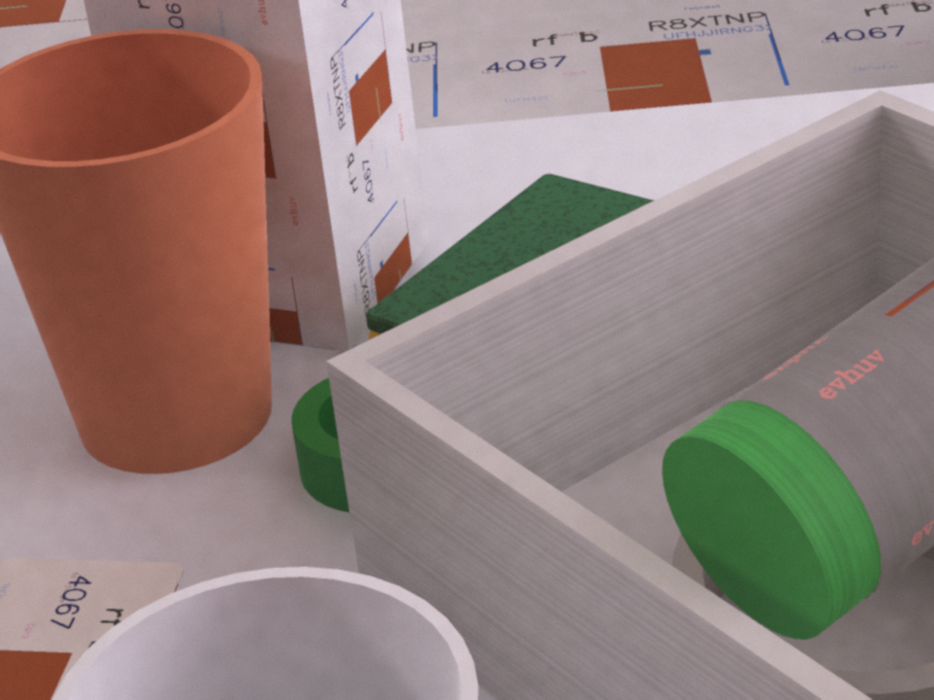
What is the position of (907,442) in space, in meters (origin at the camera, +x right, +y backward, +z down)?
(0.092, -0.438, 0.019)

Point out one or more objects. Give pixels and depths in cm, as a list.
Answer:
- cup (143, 239): 56.5 cm

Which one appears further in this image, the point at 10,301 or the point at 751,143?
the point at 751,143

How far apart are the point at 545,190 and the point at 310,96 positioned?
97 mm

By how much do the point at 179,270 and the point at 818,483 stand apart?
0.707ft

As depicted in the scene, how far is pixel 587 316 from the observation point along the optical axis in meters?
0.567

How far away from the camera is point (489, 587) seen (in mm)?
502

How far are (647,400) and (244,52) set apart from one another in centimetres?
15.2

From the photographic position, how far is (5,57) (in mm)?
2435

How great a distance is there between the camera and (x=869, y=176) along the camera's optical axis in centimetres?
62.1

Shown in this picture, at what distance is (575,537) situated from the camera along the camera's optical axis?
1.506ft

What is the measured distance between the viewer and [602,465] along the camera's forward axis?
1.955ft

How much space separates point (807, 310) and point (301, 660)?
259mm

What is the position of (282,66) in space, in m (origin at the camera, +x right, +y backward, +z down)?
(-0.054, -0.613, -0.083)

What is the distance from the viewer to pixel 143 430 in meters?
0.608

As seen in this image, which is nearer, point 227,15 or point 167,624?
point 167,624

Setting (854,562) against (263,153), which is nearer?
(854,562)

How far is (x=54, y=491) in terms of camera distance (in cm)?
61.6
